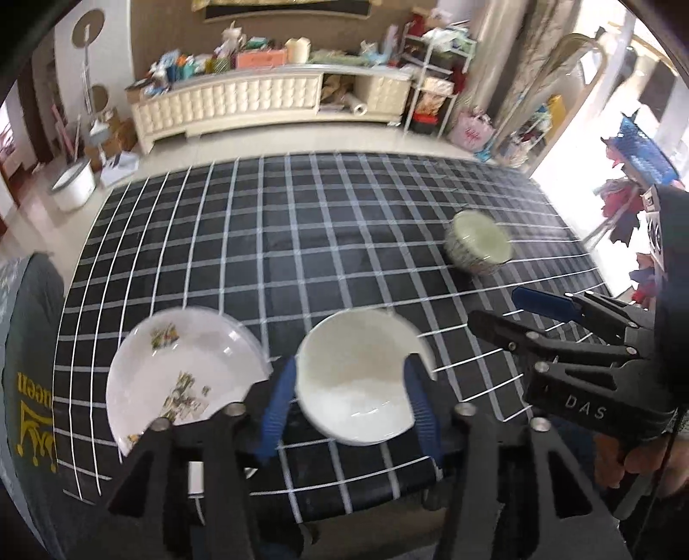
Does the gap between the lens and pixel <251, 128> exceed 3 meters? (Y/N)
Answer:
N
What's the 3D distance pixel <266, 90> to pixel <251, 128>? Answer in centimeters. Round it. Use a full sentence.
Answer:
Between pixel <266, 90> and pixel <251, 128>, the distance is 28 centimeters.
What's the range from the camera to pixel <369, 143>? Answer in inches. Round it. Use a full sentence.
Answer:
Measured from the camera, pixel <369, 143> is 55 inches away.
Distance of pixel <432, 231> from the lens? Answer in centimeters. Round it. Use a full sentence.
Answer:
From the lens, pixel <432, 231> is about 41 centimeters away.
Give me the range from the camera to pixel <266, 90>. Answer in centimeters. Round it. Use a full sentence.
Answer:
The range from the camera to pixel <266, 90> is 114 centimeters.
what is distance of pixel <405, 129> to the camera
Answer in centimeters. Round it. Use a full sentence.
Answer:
The z-distance from the camera to pixel <405, 129> is 156 centimeters.
